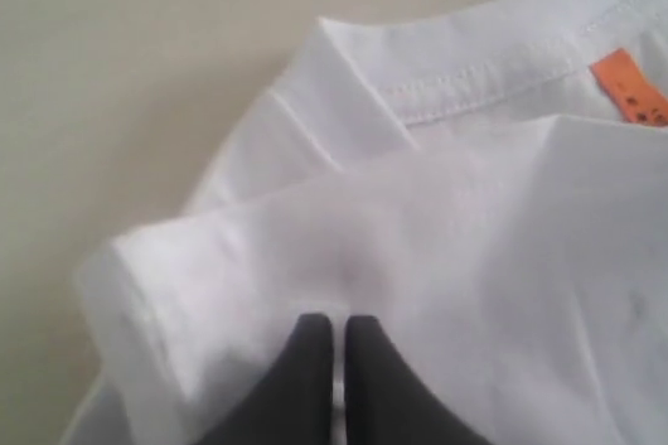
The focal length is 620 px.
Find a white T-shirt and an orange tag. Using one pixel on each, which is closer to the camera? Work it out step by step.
White T-shirt: pixel (368, 92), depth: about 14.7 cm
Orange tag: pixel (643, 105), depth: about 16.9 cm
Comparison: 14.7 < 16.9
Closer to the camera: white T-shirt
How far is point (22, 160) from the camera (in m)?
0.137
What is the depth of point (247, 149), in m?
0.140
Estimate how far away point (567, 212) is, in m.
0.156
